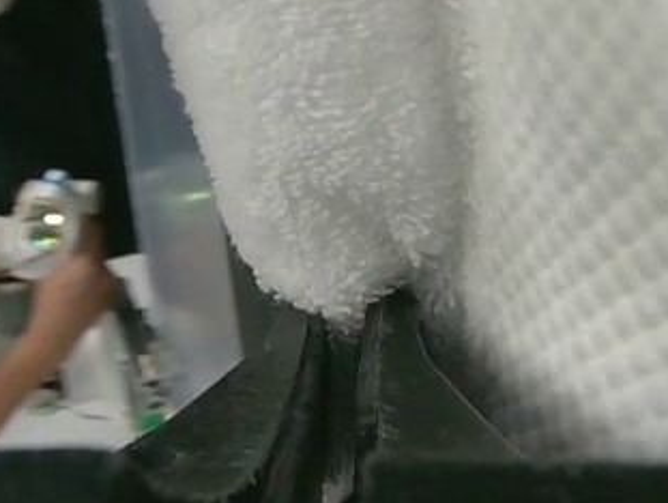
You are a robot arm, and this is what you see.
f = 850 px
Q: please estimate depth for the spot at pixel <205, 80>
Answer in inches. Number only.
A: 4.9
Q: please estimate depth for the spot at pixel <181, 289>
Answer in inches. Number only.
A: 21.7
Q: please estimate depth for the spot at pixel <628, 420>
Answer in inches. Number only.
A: 3.5
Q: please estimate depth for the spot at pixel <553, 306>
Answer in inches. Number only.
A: 3.9
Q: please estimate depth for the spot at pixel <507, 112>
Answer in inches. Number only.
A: 3.9
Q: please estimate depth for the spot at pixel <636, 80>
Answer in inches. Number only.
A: 2.9
